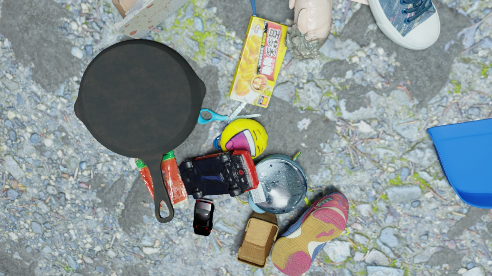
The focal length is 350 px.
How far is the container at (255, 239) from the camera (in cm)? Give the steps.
Edge pixels: (267, 212), (250, 264)
True size ≈ 11.6 cm
Size in pixels = √((267 − 250)² + (264 − 212)²) = 55 px
Depth = focal length × true size ÷ size in pixels = 350 × 11.6 ÷ 55 = 73.8 cm
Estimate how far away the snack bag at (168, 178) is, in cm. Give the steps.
Edge pixels: (166, 153), (182, 203)
True size ≈ 11.3 cm
Size in pixels = √((182 − 166)² + (203 − 153)²) = 52 px
Depth = focal length × true size ÷ size in pixels = 350 × 11.3 ÷ 52 = 76.1 cm
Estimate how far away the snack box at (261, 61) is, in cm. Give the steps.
Edge pixels: (271, 21), (247, 103)
True size ≈ 15.6 cm
Size in pixels = √((271 − 247)² + (103 − 21)²) = 85 px
Depth = focal length × true size ÷ size in pixels = 350 × 15.6 ÷ 85 = 64.2 cm
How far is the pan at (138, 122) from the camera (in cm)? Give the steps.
Edge pixels: (78, 93), (173, 215)
True size ≈ 29.1 cm
Size in pixels = √((173 − 78)² + (215 − 93)²) = 155 px
Depth = focal length × true size ÷ size in pixels = 350 × 29.1 ÷ 155 = 65.7 cm
